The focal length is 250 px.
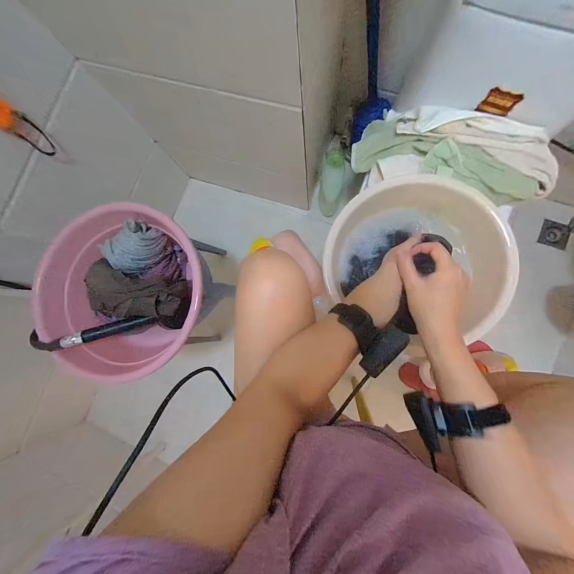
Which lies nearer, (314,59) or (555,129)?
(555,129)

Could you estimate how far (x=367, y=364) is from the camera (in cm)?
32.2

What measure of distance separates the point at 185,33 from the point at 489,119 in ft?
3.098

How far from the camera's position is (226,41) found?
0.868 meters

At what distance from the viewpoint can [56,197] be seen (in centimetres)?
69.0

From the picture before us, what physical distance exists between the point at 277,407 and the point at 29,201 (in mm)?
800

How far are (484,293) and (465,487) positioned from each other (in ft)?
1.230

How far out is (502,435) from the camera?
0.285 metres

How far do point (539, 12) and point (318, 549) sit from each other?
2.455 ft

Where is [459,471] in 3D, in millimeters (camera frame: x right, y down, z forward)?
(206, 221, 295)

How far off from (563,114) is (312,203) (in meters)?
0.724

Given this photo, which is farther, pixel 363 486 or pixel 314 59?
pixel 314 59

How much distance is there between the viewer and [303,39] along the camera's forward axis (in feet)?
2.430

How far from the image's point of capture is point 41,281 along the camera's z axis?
20.90 inches

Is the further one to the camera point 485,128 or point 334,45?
point 334,45

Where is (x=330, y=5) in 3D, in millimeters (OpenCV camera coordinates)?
(120, -780, 685)

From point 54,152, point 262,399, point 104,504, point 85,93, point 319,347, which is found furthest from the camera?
point 85,93

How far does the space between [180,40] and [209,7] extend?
0.149 meters

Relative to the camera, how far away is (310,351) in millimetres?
345

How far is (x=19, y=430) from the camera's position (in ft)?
2.573

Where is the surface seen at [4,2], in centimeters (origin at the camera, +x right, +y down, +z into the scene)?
(-59.0, -59.5, 51.6)

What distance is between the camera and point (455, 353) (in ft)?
1.039

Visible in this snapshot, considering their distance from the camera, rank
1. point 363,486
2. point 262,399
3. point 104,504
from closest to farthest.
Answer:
point 104,504 → point 363,486 → point 262,399
